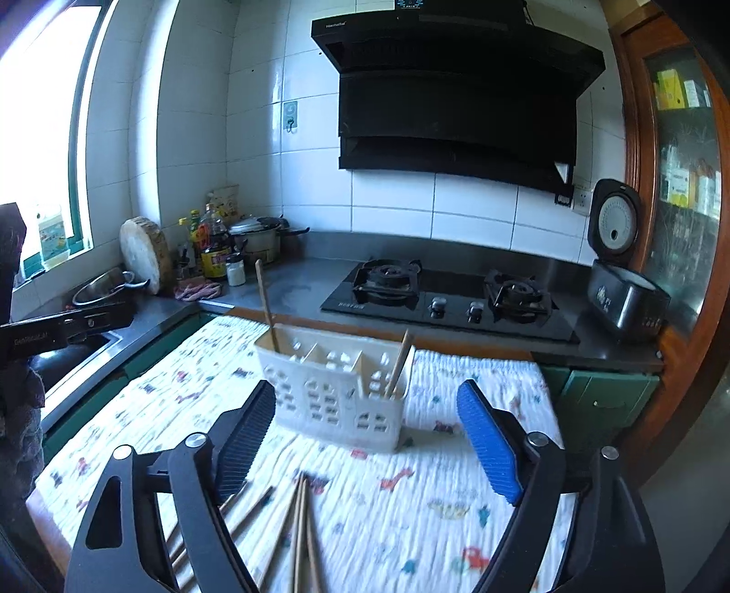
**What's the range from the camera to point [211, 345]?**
57.0 centimeters

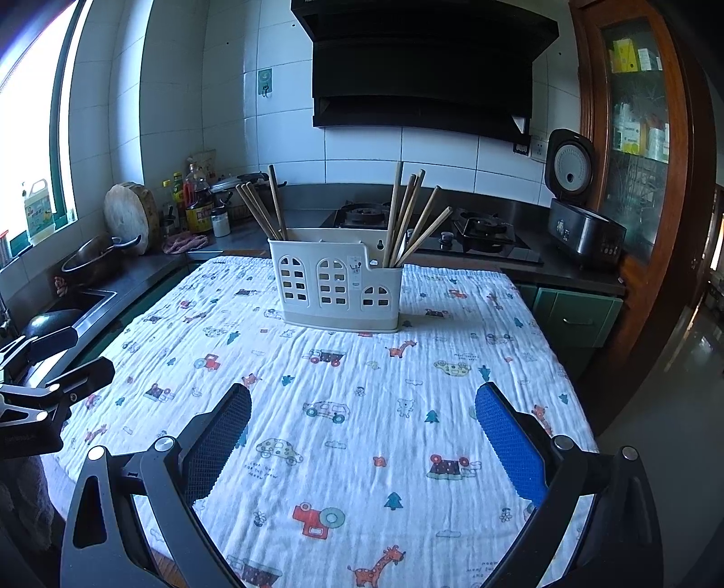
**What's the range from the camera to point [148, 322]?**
43.6 centimeters

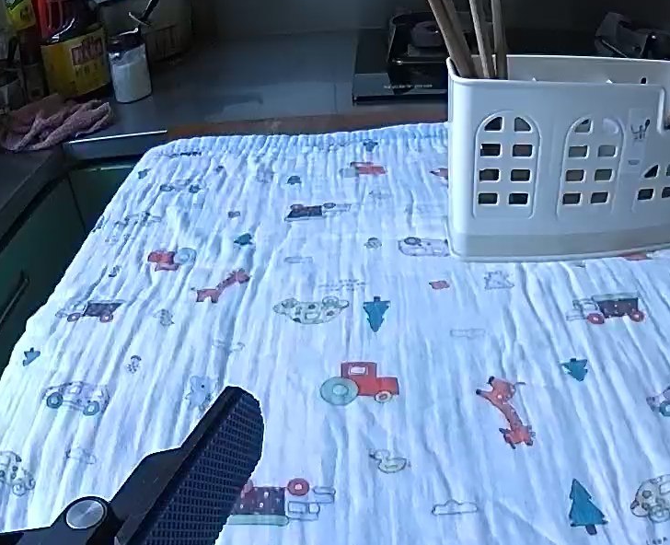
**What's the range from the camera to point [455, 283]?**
40.0 centimeters

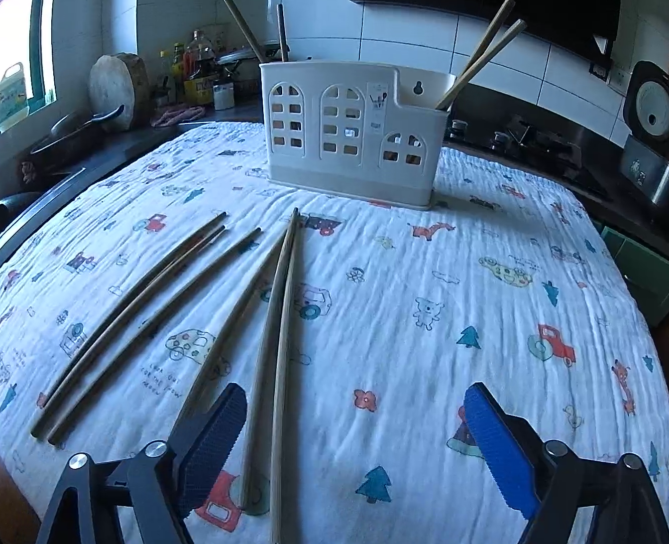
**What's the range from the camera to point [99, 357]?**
16.1 centimeters

